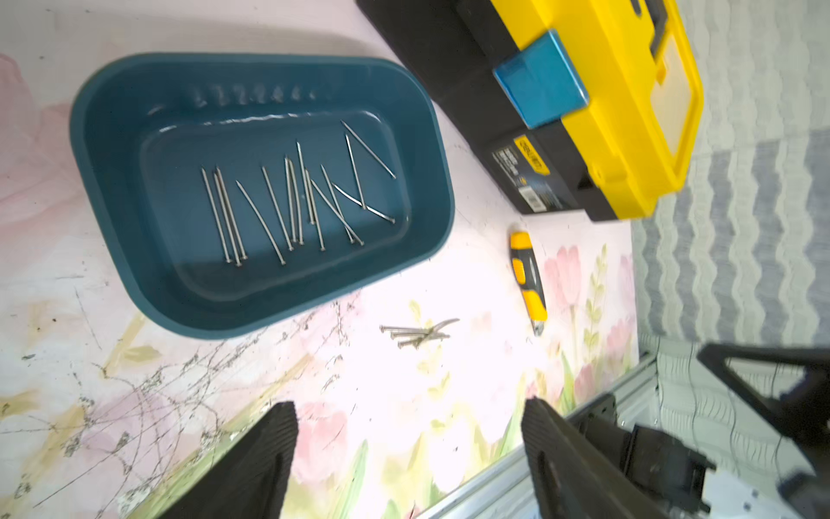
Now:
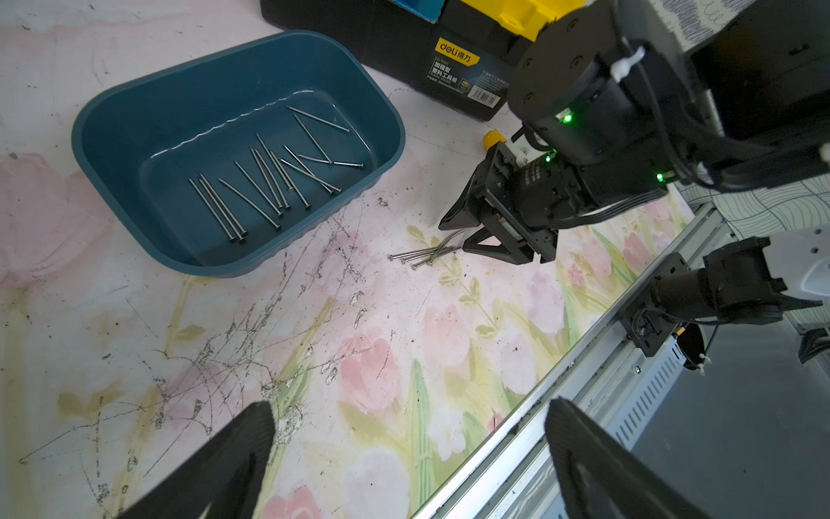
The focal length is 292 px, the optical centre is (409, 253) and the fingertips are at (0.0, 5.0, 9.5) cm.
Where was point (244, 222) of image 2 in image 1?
[248, 246]
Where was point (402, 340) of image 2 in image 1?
[361, 416]
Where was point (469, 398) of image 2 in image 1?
[398, 487]
